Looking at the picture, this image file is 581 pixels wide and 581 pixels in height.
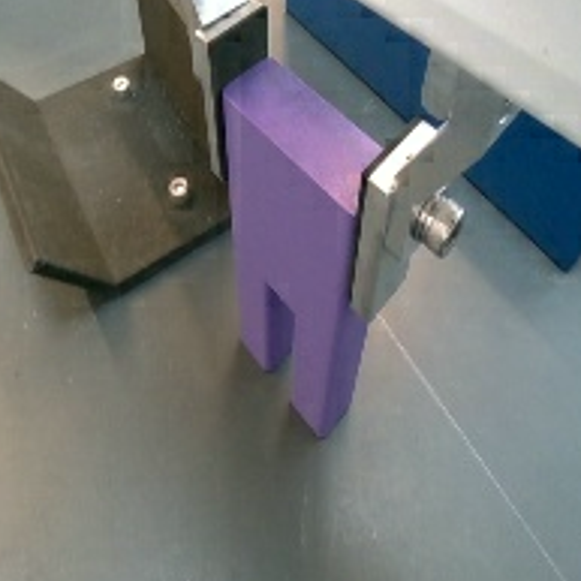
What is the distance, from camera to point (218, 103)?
0.138 m

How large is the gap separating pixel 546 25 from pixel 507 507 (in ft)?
0.525

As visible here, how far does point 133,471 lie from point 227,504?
0.039 m

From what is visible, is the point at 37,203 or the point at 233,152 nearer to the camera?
the point at 233,152

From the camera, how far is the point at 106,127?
264mm

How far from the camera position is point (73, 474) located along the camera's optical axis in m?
0.182

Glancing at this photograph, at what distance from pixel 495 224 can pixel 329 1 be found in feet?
0.486

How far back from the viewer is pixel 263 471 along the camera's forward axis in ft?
0.616

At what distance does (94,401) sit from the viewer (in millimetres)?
197

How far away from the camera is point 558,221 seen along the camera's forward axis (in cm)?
23.6

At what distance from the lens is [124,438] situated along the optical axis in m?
0.190

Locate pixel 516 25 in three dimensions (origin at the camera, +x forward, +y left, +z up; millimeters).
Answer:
(70, -33, 29)

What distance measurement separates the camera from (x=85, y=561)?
168mm

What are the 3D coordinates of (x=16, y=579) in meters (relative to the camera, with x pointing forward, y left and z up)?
(0.164, 0.099, -0.078)

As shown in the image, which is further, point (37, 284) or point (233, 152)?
point (37, 284)

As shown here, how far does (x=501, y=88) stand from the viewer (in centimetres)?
7.5

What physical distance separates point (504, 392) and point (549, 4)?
6.67 inches

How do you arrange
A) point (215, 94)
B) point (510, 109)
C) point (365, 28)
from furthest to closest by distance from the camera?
1. point (365, 28)
2. point (215, 94)
3. point (510, 109)

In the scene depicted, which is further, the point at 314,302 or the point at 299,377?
the point at 299,377

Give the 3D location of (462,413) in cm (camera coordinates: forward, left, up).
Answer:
(20.4, -7.5, -4.0)

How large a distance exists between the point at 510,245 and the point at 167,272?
0.178 metres

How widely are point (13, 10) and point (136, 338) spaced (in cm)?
23.0

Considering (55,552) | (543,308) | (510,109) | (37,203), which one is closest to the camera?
(510,109)
